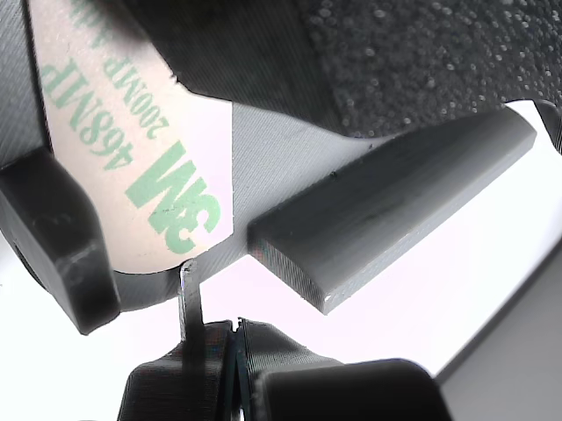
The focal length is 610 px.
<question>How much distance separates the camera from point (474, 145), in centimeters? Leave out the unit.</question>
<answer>14.6</answer>
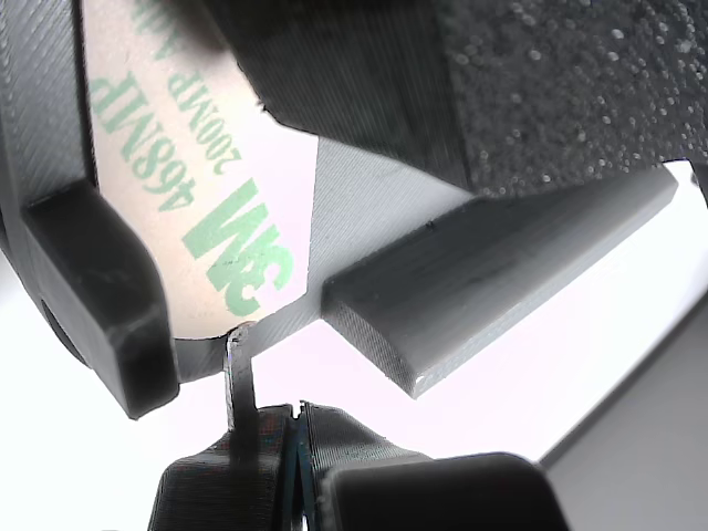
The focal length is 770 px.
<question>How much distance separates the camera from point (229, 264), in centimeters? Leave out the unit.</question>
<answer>9.9</answer>
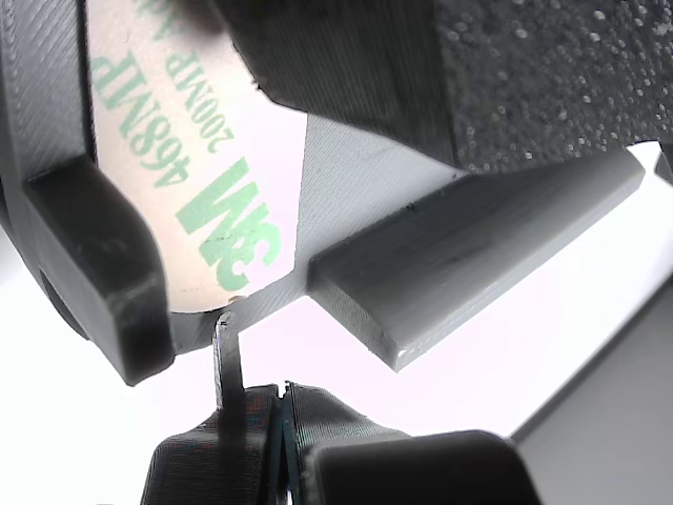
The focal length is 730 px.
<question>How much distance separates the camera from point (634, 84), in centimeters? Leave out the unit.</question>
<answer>5.6</answer>
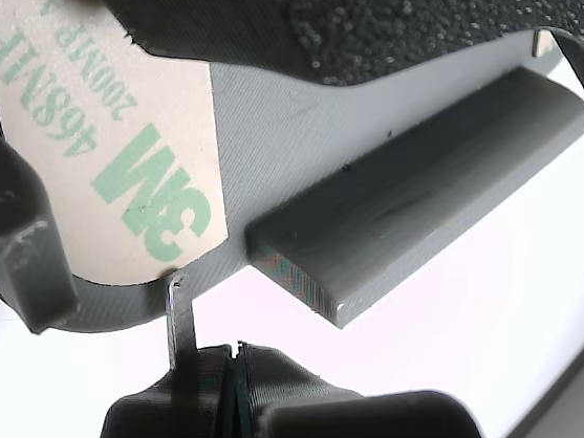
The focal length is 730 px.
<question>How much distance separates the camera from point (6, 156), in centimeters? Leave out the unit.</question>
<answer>7.2</answer>
